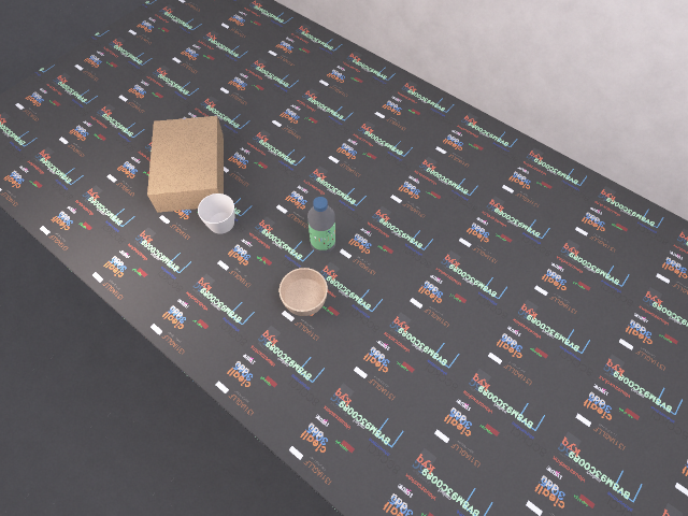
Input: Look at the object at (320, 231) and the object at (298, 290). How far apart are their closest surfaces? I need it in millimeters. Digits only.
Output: 64
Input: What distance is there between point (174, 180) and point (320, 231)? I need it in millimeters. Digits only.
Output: 383
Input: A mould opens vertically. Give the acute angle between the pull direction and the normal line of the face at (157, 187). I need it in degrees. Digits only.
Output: 1
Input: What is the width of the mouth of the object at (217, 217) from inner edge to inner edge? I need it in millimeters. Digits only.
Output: 81
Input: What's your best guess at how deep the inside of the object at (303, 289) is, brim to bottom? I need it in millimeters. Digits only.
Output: 37
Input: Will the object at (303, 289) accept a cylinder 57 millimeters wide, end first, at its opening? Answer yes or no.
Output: Yes.
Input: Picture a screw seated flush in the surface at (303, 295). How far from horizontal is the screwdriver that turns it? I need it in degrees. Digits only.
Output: 90
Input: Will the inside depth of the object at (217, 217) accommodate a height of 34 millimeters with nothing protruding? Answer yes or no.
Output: Yes.
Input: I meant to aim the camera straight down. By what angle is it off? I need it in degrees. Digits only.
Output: 29
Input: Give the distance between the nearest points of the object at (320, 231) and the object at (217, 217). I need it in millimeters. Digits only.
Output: 181
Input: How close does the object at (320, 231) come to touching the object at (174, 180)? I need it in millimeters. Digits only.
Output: 238
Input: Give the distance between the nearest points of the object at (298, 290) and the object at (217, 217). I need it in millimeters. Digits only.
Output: 193
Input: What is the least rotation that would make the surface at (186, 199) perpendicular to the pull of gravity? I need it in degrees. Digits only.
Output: 90
